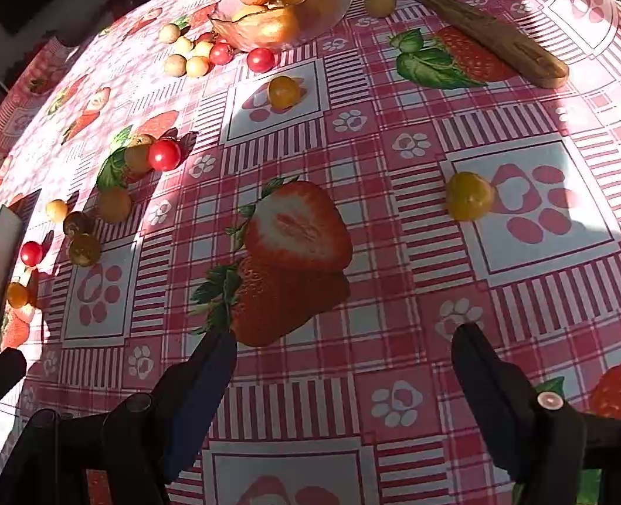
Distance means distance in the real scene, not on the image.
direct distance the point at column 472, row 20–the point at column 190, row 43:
27.0 cm
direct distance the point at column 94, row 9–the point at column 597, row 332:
348.6 cm
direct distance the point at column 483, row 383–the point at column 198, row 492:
12.9 cm
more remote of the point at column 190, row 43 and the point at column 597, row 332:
the point at column 190, row 43
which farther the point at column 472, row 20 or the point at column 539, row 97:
the point at column 472, row 20
